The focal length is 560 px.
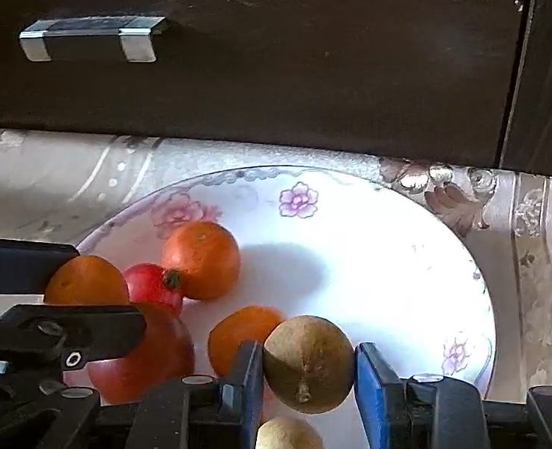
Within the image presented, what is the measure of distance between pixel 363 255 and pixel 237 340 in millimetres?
79

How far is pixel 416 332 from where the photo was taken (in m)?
0.214

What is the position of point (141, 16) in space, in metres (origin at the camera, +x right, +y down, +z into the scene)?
(-0.074, -0.113, 0.282)

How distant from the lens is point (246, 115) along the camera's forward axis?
0.304 m

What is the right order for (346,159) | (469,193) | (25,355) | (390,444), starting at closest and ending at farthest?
1. (390,444)
2. (25,355)
3. (469,193)
4. (346,159)

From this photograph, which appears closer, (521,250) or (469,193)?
(521,250)

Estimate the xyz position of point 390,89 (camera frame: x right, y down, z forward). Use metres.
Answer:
(0.058, -0.068, 0.272)

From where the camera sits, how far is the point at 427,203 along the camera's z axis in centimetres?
27.6

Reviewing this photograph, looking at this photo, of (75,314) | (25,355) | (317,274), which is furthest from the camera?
(317,274)

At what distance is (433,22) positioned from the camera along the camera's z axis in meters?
0.243

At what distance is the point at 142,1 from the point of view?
276 millimetres

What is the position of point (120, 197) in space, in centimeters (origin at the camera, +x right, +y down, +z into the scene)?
(-9.0, -1.5, 31.3)

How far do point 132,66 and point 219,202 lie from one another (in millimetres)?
102

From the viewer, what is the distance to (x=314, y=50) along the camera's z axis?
0.883ft

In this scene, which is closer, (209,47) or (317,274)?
(317,274)

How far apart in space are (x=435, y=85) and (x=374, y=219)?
76 mm

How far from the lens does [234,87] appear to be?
29.5cm

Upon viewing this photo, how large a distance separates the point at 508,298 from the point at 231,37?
0.619 feet

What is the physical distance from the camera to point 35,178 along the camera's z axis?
1.090 feet

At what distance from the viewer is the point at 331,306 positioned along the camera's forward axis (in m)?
0.240

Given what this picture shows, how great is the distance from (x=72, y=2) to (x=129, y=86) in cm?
6.2

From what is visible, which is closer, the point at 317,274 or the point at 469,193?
the point at 317,274

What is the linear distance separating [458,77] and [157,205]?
0.160 m
